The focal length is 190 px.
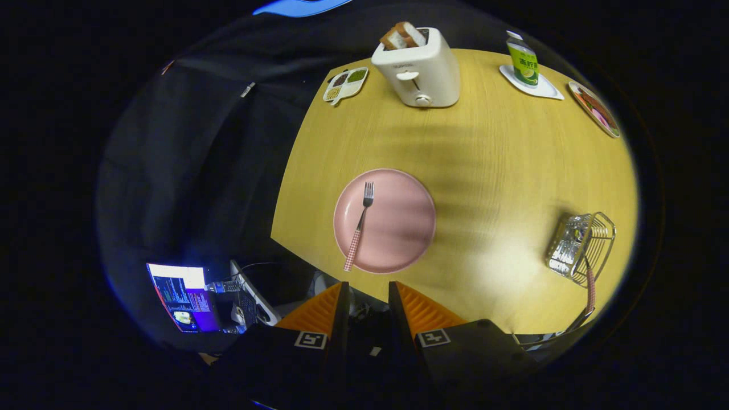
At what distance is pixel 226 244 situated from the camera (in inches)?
32.54

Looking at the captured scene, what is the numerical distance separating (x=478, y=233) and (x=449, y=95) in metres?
0.30

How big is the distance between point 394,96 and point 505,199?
38.0 centimetres

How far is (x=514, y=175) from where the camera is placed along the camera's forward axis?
0.24m

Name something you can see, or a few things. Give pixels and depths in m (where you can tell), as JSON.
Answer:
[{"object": "coaster", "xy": [542, 89]}, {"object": "green carton", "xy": [522, 62]}, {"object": "fork", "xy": [360, 224], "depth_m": 0.362}, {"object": "pink plate", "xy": [406, 228], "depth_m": 0.324}, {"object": "wire cutlery holder", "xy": [581, 246]}, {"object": "white toaster", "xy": [419, 67]}]

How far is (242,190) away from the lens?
0.81 meters

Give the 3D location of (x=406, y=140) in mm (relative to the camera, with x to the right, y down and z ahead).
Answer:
(77, -172, 357)

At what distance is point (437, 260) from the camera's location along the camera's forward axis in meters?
0.29

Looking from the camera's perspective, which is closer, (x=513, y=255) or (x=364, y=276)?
(x=513, y=255)

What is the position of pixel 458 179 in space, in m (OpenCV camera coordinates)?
(0.153, -0.066, 0.291)

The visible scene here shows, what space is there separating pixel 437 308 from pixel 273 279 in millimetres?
1229

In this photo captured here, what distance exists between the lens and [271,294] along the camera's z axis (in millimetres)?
1014

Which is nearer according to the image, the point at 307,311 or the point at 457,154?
the point at 307,311

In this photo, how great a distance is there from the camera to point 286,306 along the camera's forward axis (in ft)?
3.35

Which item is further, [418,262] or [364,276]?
[364,276]

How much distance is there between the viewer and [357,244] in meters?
0.37

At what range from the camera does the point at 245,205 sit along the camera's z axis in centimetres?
84.9

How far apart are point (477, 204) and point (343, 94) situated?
517 mm
